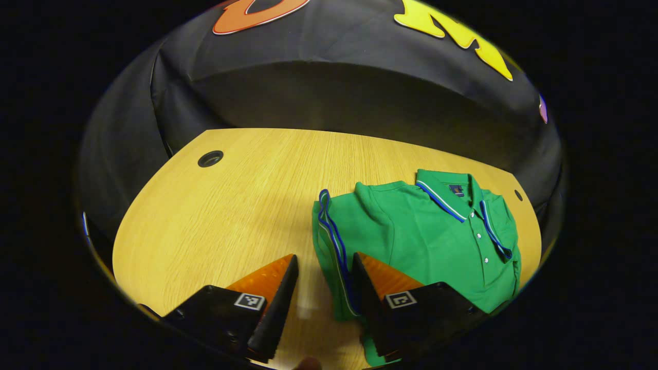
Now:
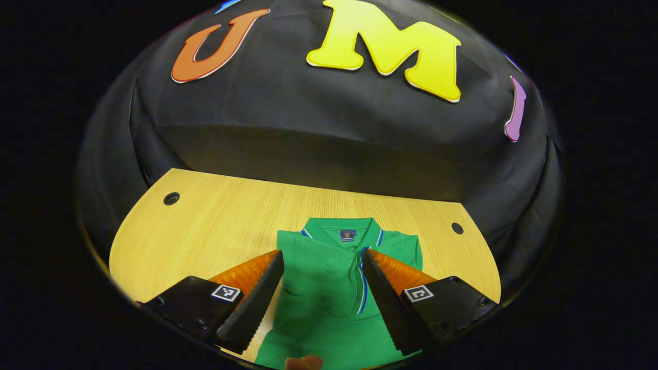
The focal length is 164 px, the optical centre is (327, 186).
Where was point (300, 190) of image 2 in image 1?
[388, 144]
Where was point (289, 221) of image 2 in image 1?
[395, 174]
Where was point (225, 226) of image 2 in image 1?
[311, 181]
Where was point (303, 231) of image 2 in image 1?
[419, 183]
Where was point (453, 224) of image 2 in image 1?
[515, 191]
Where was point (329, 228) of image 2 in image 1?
[440, 181]
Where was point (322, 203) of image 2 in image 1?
[417, 158]
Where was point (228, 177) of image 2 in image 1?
[291, 129]
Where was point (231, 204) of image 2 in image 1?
[309, 155]
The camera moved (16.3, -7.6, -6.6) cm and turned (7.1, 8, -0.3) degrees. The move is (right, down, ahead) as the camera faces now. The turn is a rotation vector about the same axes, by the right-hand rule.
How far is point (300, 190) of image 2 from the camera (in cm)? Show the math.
Same point in image 1: (388, 144)
Lens distortion: too large to triangulate
Depth by eye ≈ 44.0 cm
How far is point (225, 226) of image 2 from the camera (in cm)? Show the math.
Same point in image 1: (311, 181)
Lens distortion: too large to triangulate
Depth by eye ≈ 29.7 cm
